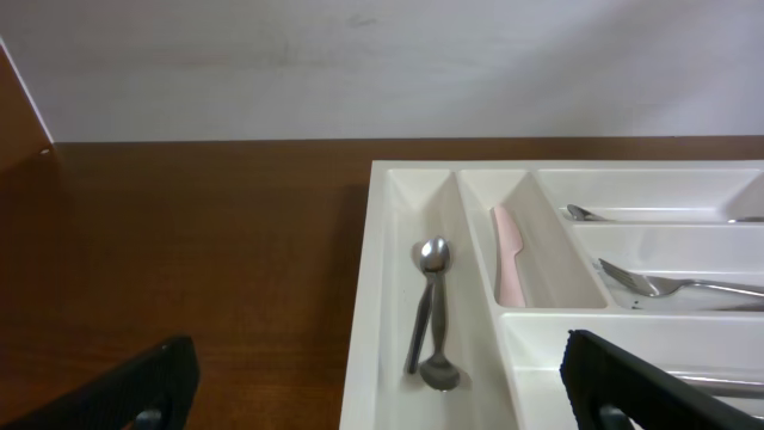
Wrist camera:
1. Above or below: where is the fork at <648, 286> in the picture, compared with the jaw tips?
above
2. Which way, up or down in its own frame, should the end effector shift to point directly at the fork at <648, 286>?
down
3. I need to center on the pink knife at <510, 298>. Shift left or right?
right
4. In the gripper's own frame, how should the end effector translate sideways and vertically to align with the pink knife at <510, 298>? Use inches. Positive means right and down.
[4.1, 5.1]
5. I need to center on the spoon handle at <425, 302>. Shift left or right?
right
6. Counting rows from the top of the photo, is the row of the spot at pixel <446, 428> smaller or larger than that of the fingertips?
larger
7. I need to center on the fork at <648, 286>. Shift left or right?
right
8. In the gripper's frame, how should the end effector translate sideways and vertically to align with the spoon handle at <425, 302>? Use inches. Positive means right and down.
[1.4, 5.4]
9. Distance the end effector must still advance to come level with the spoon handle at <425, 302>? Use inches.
7.5
